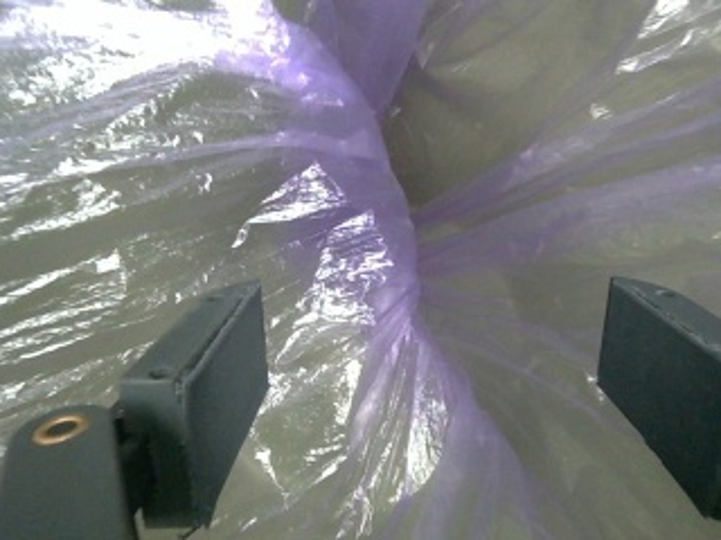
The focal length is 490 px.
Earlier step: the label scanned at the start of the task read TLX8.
Find the real distance, not the image one, between the spot at pixel (226, 66) and the bag at pixel (393, 259). Report lengths in cm.
=> 5.7 centimeters
From where the camera is, is the spot at pixel (32, 329) the more distant one compared to the spot at pixel (312, 149)? Return a boolean.
=> False
What is the depth value of the bag at pixel (393, 259) in cm?
=> 12.3 centimeters
Distance from camera to the spot at pixel (307, 50): does it exceed 8 centimeters? Return a boolean.
=> True
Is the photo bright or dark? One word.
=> Bright
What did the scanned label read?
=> It read TLX8.
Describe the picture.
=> Two dark gripper fingers are positioned over crinkled, see-through purple plastic that has shiny reflections and a gathered fold running down the middle.
